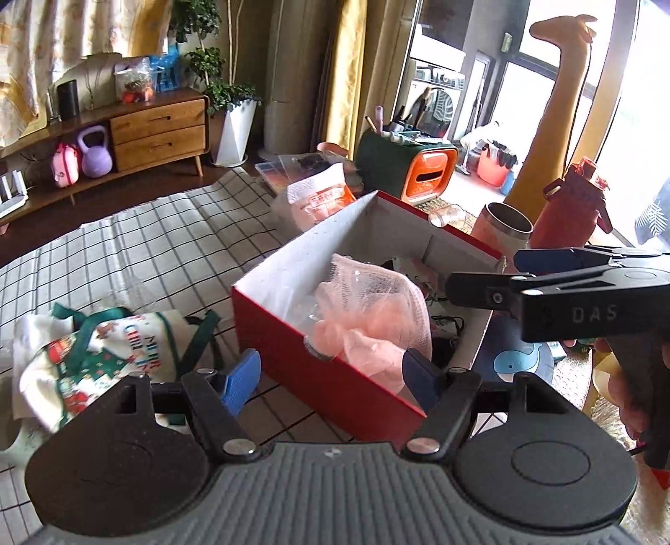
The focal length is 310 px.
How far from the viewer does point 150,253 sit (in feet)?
1.45

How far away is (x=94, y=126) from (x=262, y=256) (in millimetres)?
1397

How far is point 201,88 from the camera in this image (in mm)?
1421

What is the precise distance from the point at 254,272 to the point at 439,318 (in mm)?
232

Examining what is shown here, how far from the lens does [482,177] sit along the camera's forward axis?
240.5 centimetres

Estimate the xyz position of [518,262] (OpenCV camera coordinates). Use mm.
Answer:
(150, -13, 221)

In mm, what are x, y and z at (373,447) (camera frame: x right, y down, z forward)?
(9, 36, 59)

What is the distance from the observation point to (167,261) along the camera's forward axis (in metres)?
0.43

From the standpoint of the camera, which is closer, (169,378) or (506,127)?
(169,378)

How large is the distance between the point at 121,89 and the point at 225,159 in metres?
0.77

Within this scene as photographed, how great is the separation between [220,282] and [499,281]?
14.34 inches

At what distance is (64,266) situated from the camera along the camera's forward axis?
15.12 inches

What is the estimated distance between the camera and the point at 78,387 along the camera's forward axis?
19.1cm

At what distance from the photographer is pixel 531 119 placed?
2.12 meters

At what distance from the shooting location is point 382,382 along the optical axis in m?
0.24

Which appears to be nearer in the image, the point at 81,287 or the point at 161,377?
the point at 161,377

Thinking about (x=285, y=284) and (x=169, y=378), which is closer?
(x=169, y=378)
